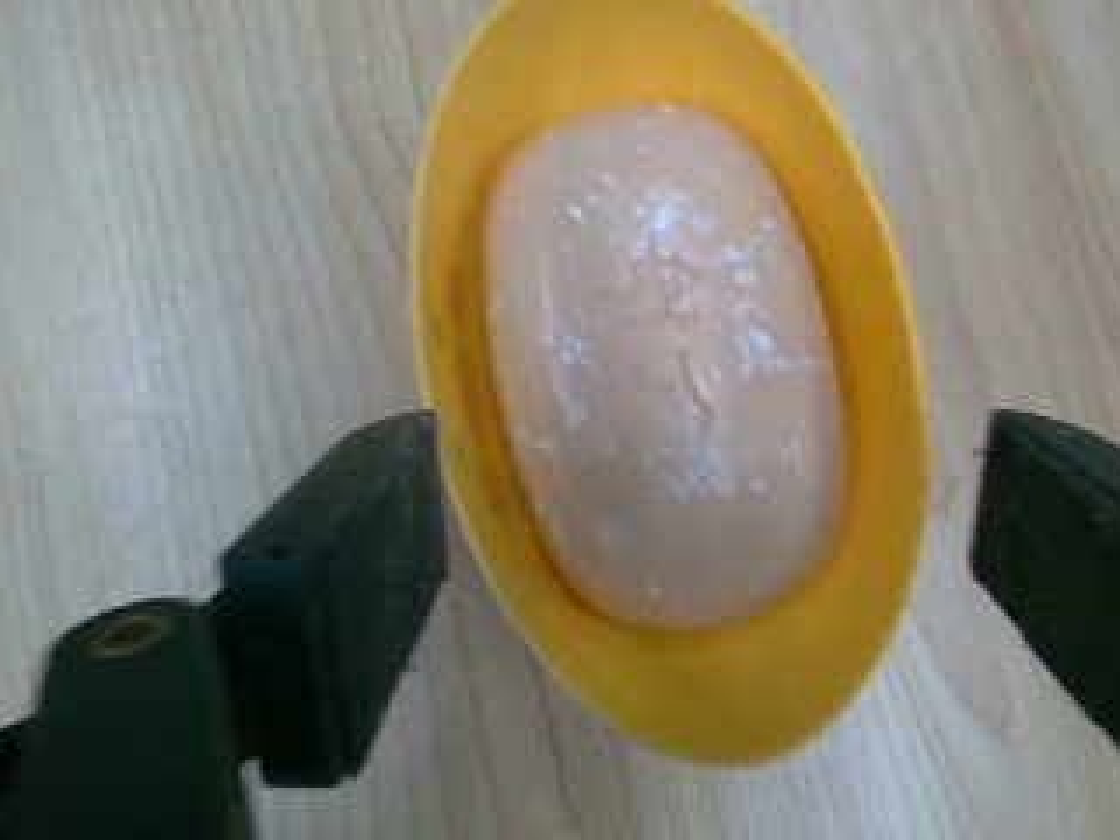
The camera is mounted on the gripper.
1. Wider than 0.1 m? I mean the soap. Yes or no?
No.
2. Give an estimate of the overall length of the soap. Tell me briefly.
It's 0.095 m long.
3. How far into the scene is the dish, counting from the camera? Tell me briefly.
I'd estimate 0.132 m.
4. What's the distance to the soap from the camera position? Tell me briefly.
It's 0.131 m away.
5. Distance between the dish at (890, 435) and the soap at (670, 362) please
Tell me briefly.
It comes to 0.040 m.
